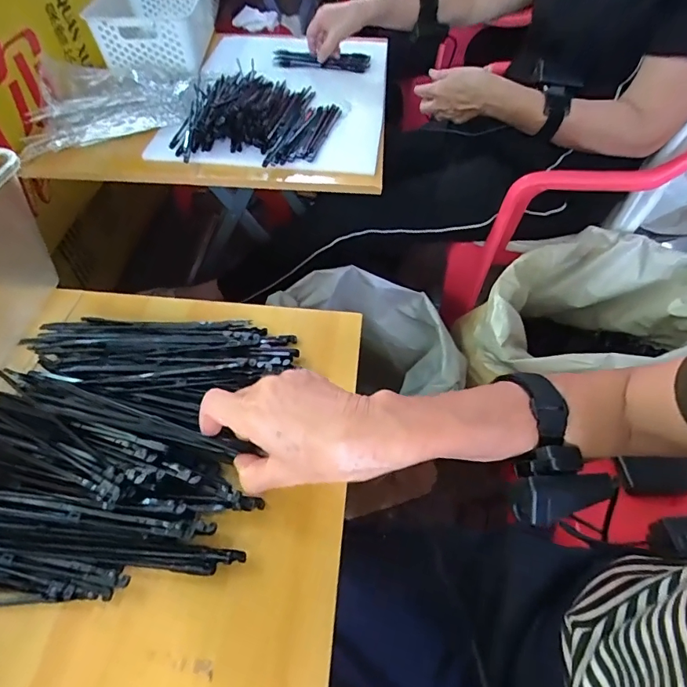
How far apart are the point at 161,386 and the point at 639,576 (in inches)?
15.83

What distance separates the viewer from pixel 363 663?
1.261ft

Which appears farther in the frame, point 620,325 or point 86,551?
point 620,325

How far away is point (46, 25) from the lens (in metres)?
0.763

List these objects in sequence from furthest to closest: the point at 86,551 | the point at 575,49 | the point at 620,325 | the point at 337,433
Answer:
1. the point at 620,325
2. the point at 575,49
3. the point at 86,551
4. the point at 337,433

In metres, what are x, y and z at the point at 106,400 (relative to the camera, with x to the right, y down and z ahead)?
(-0.195, 0.046, 0.370)

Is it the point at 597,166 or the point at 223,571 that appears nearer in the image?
the point at 223,571

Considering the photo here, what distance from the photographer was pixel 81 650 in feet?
0.959

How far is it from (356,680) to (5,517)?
301mm

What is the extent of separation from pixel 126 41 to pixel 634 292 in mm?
1004

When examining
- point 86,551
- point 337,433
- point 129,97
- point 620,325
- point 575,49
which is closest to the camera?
point 337,433

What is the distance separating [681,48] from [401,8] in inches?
18.55

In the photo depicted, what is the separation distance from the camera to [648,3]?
1.971ft

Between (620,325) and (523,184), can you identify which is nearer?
(523,184)

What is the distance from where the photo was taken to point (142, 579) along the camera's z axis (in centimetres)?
31.1

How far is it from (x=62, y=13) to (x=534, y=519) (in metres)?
1.089

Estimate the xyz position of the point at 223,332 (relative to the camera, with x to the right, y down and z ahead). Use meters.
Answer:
(-0.112, -0.010, 0.419)

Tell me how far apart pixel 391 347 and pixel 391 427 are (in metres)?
0.573

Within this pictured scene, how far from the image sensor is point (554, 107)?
0.666 metres

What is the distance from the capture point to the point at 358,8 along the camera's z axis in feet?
2.611

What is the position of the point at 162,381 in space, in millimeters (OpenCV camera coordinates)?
(-153, 32, 382)

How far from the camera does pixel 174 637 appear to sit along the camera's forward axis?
0.295 meters

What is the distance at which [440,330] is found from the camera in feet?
2.438
